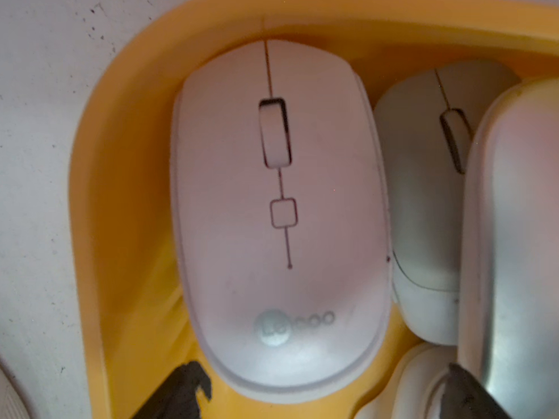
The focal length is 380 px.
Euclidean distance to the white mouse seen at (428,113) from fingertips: 3.3 in
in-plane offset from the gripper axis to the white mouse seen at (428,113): 1.4 in to the right, 1.9 in up
